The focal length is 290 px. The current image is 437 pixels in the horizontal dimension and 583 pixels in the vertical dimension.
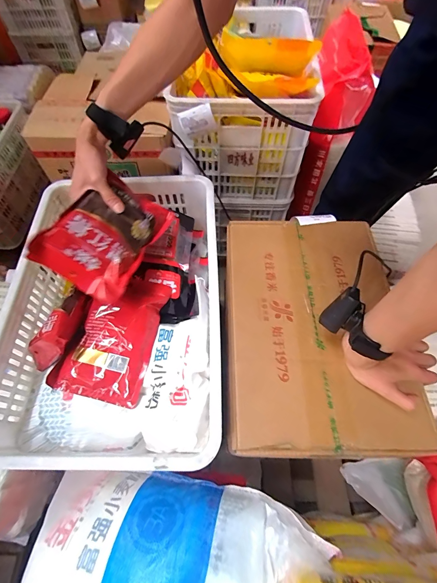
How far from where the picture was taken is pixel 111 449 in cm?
47.5

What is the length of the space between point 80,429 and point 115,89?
0.535 m

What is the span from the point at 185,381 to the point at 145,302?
163mm

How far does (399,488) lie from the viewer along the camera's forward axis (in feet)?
2.189

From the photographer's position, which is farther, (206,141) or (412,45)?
(206,141)

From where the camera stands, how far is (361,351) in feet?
1.317

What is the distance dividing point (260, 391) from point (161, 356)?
17.8 centimetres

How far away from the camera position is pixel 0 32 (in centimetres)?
166.5

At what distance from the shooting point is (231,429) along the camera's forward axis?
0.424 metres

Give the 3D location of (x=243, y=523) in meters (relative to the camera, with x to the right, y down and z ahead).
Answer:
(0.038, 0.351, 0.446)

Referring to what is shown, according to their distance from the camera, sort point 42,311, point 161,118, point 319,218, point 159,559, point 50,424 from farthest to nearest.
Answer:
1. point 161,118
2. point 319,218
3. point 42,311
4. point 50,424
5. point 159,559

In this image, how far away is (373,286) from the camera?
55.5cm

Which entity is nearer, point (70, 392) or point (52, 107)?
point (70, 392)

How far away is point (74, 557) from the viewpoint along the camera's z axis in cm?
42.4

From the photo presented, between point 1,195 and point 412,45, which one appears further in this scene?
point 1,195

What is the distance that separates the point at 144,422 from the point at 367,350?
353 mm

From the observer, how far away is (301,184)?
0.982 meters

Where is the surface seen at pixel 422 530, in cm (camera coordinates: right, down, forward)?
(38.5, 45.0, 56.8)

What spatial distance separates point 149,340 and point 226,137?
1.694 feet

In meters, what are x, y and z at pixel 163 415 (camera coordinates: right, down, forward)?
(-0.089, 0.199, 0.470)

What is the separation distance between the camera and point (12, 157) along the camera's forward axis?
114.1 cm

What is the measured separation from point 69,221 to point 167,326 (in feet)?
0.796

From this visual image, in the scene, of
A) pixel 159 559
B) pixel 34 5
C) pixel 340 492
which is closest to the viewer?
pixel 159 559
